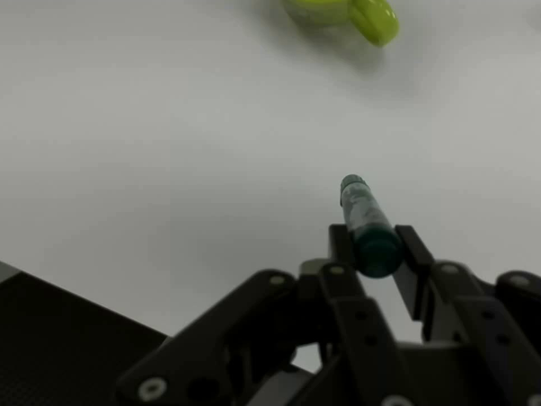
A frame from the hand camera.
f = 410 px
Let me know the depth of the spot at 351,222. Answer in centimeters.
16.8cm.
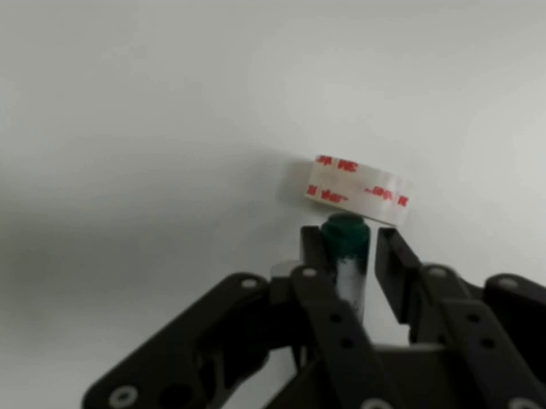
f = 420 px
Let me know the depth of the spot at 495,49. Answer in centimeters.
20.2cm.
